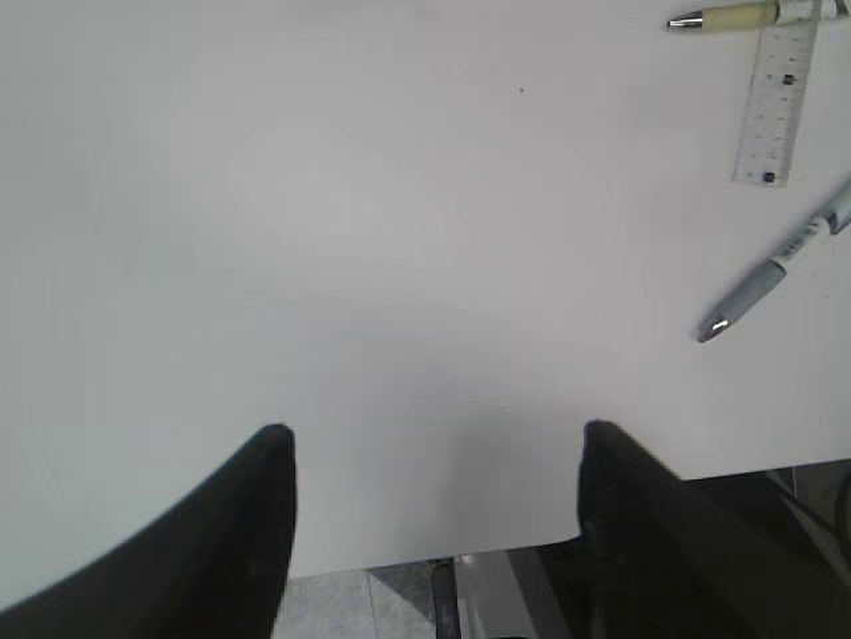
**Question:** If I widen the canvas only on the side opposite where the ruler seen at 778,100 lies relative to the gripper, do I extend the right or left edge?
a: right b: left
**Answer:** b

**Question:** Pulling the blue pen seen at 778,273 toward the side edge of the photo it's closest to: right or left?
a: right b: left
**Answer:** a

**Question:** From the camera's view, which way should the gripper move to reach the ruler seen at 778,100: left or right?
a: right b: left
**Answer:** a

